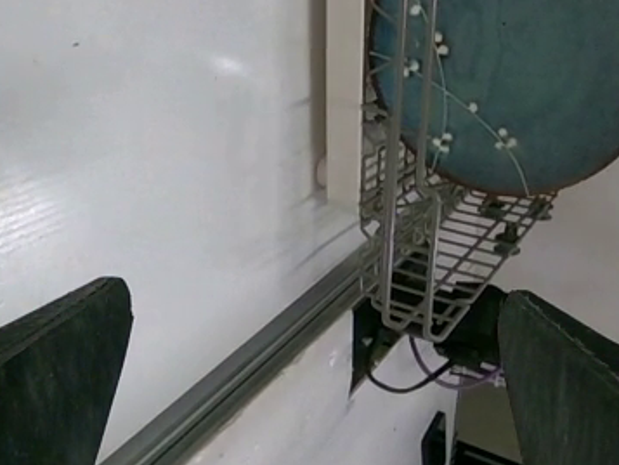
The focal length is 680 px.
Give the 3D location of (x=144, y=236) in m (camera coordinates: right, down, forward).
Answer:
(-0.102, 0.002, 0.429)

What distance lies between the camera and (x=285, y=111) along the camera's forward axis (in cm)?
53.1

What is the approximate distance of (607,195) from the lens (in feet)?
2.979

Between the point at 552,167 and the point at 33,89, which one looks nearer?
the point at 33,89

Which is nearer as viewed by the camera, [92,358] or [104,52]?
[92,358]

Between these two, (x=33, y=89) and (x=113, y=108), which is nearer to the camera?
(x=33, y=89)

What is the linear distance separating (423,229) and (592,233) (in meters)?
0.376

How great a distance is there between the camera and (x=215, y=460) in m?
0.549

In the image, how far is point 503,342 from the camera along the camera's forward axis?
0.471ft

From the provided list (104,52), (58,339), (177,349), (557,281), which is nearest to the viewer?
(58,339)

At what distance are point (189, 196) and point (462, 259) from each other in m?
0.320

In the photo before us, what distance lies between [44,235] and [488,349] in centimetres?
49.0

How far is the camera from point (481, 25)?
54.5 centimetres

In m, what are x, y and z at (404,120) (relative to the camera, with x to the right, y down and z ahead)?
(0.083, -0.097, 0.589)

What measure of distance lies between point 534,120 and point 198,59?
0.942 feet

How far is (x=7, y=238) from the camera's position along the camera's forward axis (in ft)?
1.130

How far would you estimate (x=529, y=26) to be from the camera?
20.89 inches

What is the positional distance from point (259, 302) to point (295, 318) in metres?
0.071

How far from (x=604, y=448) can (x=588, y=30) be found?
0.492 metres

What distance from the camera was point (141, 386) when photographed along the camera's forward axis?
46.0cm

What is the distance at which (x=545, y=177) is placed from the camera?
22.53 inches

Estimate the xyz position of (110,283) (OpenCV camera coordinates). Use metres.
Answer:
(-0.041, 0.011, 0.143)

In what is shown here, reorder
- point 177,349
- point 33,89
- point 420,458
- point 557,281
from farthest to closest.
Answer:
point 420,458
point 557,281
point 177,349
point 33,89
